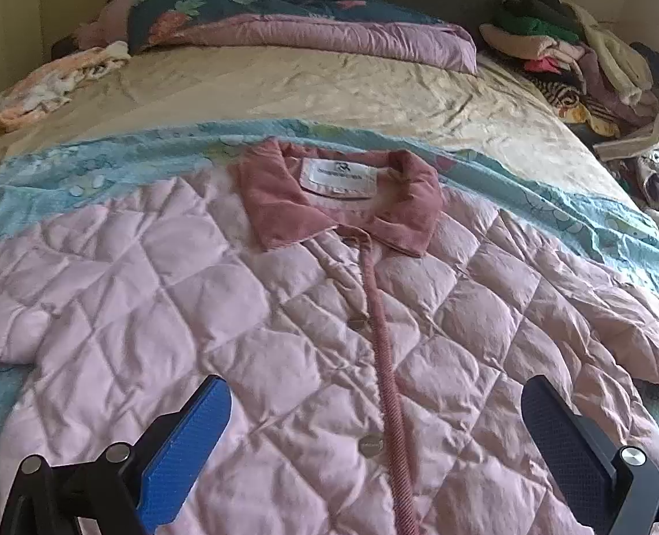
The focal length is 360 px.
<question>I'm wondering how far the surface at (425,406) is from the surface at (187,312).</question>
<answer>about 0.191 meters</answer>
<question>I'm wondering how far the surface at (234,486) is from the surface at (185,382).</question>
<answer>about 0.079 meters</answer>
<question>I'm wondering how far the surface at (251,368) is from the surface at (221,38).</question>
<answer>about 1.081 meters</answer>
